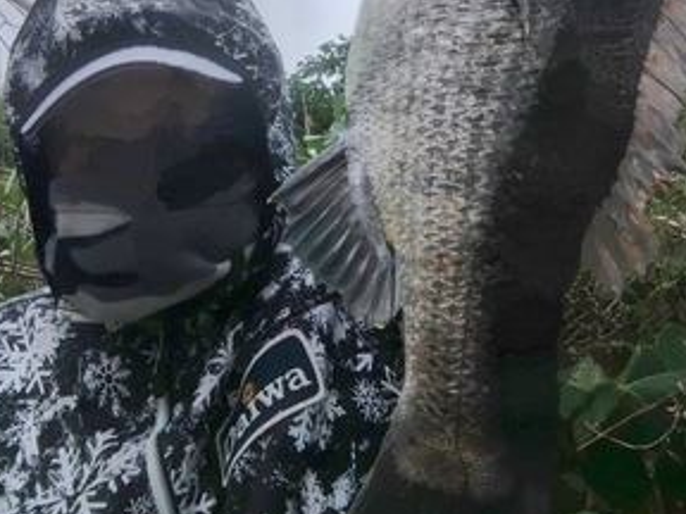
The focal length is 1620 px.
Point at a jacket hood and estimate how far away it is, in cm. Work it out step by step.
Pixel: (139, 34)
Edges: (8, 72), (263, 24)
Apparent size = √((263 - 8)² + (72 - 24)²) = 259 px
Physical size ≈ 19.4 cm
Depth = focal length · physical size / apparent size = 1620 · 19.4 / 259 = 121.3 cm
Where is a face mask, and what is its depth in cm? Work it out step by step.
Pixel: (151, 205)
Edges: (53, 284), (256, 120)
Apparent size = √((256 - 53)² + (284 - 120)²) = 261 px
Physical size ≈ 19.1 cm
Depth = focal length · physical size / apparent size = 1620 · 19.1 / 261 = 118.6 cm
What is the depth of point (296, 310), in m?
1.187
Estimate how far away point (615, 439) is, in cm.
129.2
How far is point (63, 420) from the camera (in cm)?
126.6
